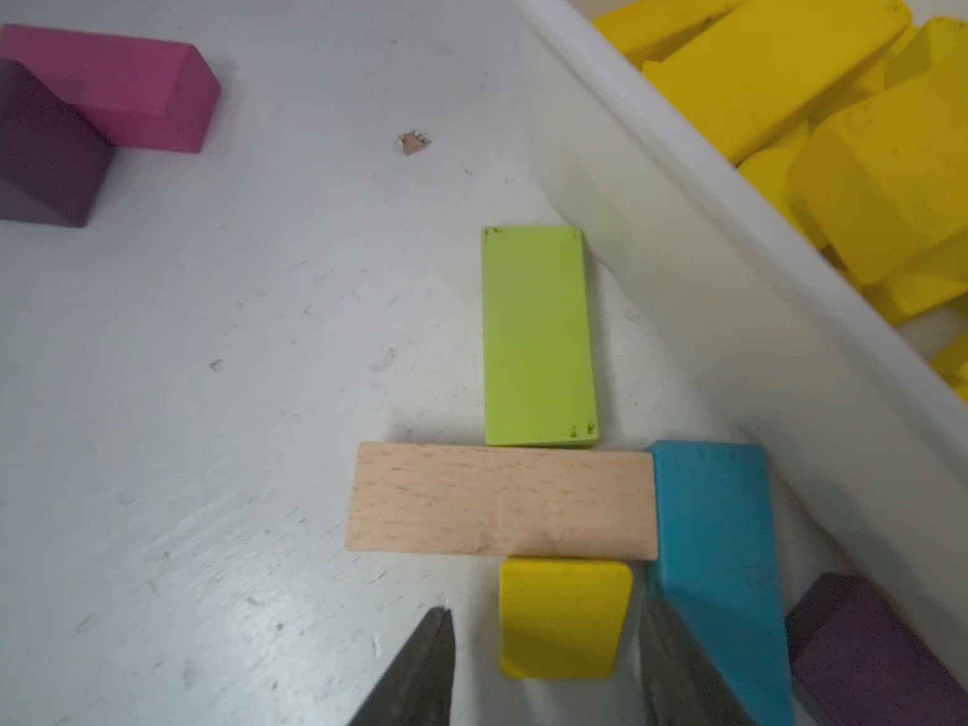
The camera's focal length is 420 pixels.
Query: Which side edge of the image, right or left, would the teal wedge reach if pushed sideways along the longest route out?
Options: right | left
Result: left
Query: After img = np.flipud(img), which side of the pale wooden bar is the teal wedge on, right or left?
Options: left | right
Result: right
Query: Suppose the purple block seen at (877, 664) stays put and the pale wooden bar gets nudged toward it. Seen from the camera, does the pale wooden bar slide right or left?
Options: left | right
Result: right
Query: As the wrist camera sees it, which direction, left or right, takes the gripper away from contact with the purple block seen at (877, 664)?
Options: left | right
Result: left
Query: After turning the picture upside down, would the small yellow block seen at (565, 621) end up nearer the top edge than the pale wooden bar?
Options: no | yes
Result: yes
